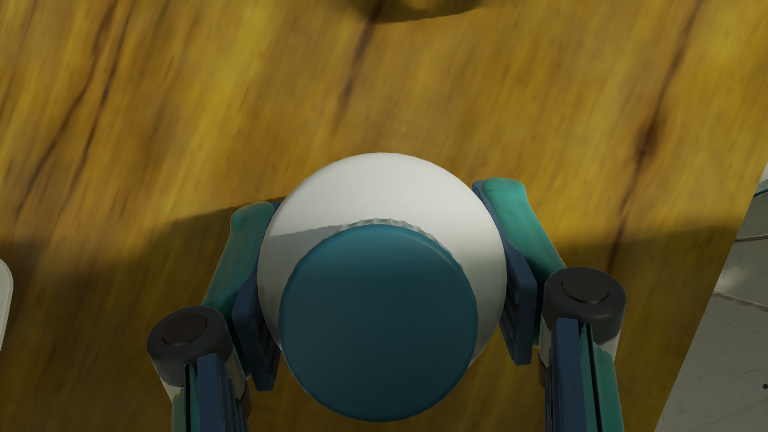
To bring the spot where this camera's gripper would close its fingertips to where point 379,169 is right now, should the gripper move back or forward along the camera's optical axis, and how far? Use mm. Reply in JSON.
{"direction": "back", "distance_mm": 36}

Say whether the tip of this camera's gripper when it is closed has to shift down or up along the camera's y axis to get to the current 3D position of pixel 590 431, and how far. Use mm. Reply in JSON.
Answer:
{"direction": "down", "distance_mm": 21}

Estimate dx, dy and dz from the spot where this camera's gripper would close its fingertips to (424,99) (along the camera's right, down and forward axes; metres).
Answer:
(0.021, -0.069, 0.129)

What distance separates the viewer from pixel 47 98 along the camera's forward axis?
267 millimetres

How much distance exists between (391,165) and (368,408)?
48 mm

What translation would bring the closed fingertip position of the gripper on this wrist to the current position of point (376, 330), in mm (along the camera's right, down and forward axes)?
(-1, 5, -67)

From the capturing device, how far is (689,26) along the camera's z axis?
26.1 centimetres

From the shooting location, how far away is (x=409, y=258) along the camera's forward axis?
2.71 inches

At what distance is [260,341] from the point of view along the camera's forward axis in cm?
10.9

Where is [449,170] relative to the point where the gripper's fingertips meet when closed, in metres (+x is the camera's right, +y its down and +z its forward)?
(0.034, -0.033, 0.130)

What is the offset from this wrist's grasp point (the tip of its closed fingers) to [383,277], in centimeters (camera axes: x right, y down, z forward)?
(0.0, -0.2, -6.7)

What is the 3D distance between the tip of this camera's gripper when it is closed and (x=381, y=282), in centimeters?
6.7

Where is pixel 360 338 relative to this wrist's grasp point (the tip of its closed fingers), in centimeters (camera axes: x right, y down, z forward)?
(-0.3, 0.6, -6.7)

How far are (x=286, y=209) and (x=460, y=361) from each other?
49mm

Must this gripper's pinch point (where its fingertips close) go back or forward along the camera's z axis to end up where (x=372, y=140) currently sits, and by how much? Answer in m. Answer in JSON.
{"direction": "forward", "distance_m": 0.130}

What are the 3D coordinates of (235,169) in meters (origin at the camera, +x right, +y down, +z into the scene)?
(-0.076, -0.024, 0.267)

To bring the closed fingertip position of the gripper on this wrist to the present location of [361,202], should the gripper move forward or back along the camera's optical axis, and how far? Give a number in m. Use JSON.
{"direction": "back", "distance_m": 0.042}

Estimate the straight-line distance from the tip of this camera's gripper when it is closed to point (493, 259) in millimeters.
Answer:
41

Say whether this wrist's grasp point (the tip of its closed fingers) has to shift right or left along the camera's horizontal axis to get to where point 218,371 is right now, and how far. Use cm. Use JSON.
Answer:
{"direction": "left", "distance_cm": 2.9}
